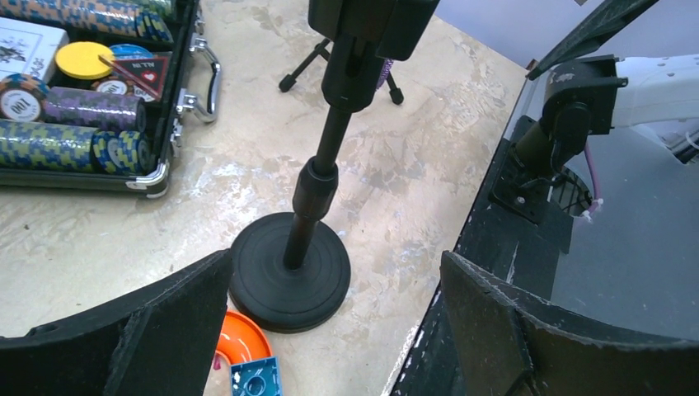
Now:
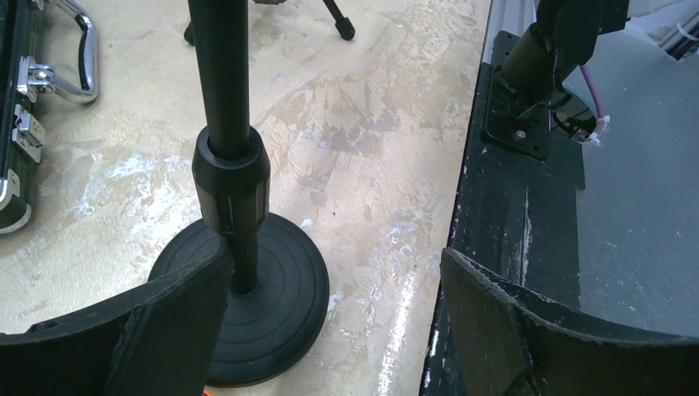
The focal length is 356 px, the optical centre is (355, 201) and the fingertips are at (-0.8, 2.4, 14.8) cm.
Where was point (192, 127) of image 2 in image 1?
[273, 150]
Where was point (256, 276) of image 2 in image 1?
[303, 259]
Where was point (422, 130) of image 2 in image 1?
[441, 183]
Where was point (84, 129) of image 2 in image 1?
[203, 139]
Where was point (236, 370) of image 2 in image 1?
[278, 316]
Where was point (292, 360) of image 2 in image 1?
[316, 322]
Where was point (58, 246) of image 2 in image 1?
[178, 213]
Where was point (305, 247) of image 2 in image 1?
[338, 249]
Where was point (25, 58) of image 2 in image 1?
[183, 89]
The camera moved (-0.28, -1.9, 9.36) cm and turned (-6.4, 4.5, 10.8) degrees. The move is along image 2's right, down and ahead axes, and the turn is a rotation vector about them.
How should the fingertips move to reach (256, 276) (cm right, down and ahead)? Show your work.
Same point in image 1: (303, 259)
Lens distortion: small
Without the rotation = (303, 259) rotated by (6.4, -4.5, -10.8) degrees = (283, 231)
Shift in y = 231 - 276 = -45 px
Pixels from centre = 231 - 201 = 30 px
Depth = (focal length * move down - pixels from centre * move ahead) / shift = (356 * (-1.9) - 30 * 9.36) / (-45) = (-676.4 - 280.8) / (-45) = -957.2 / (-45) = 21.3 cm
Right of the camera = (x - centre x) * depth / focal length = (256 - 355) * 21.3 / 356 = -5.9 cm
Down from the camera = (y - centre y) * depth / focal length = (276 - 201) * 21.3 / 356 = 4.5 cm
From the fingertips = (right, down, depth) - fingertips = (-5.9, 4.5, 21.3) - (-0.8, 2.4, 14.8) = (-5.1, 2.1, 6.5) cm
Between the fingers? no
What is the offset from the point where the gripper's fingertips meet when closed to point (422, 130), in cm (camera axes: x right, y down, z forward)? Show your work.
Same point in image 1: (441, 183)
Lens distortion: small, but the shift is too small to rely on once the turn is undone
Depth by eye: about 34.0 cm
Right of the camera = (x - centre x) * depth / focal length = (422 - 355) * 34.0 / 356 = 6.4 cm
Down from the camera = (y - centre y) * depth / focal length = (130 - 201) * 34.0 / 356 = -6.8 cm
From the fingertips = (right, down, depth) - fingertips = (6.4, -6.8, 34.0) - (-0.8, 2.4, 14.8) = (7.2, -9.2, 19.2) cm
Between the fingers? no
